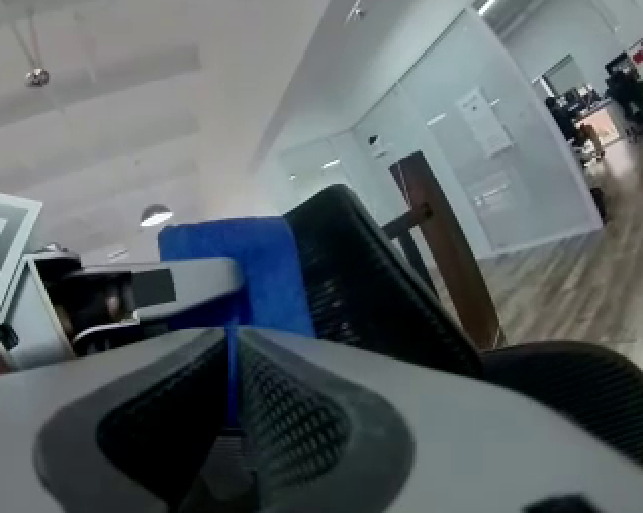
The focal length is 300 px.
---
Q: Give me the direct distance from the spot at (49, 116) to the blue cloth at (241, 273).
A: 4.08 m
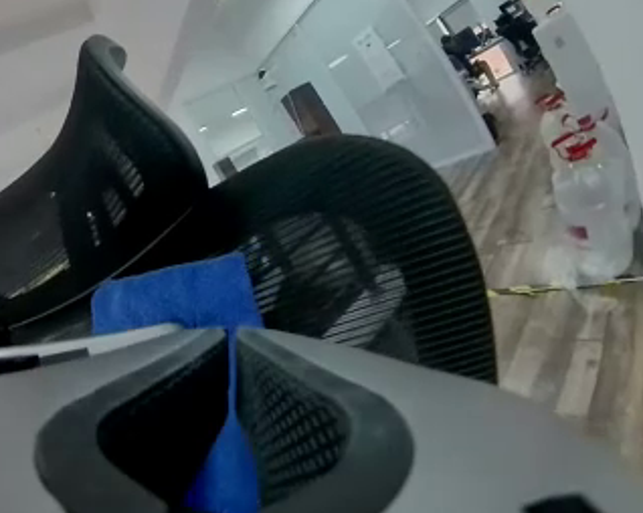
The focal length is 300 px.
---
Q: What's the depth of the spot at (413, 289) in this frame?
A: 0.16 m
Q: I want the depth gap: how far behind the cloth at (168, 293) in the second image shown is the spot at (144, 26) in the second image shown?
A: 1.63 m
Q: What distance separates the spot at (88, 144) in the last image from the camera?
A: 0.15 m
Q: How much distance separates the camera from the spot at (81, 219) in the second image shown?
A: 0.18 m
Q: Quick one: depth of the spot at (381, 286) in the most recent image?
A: 0.17 m
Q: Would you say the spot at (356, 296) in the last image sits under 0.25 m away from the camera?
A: yes
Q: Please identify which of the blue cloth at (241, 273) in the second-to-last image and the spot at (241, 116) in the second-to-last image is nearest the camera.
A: the blue cloth at (241, 273) in the second-to-last image
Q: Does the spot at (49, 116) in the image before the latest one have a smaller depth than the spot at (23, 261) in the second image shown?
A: no
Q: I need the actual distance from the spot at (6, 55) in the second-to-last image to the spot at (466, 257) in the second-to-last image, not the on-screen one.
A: 4.00 m
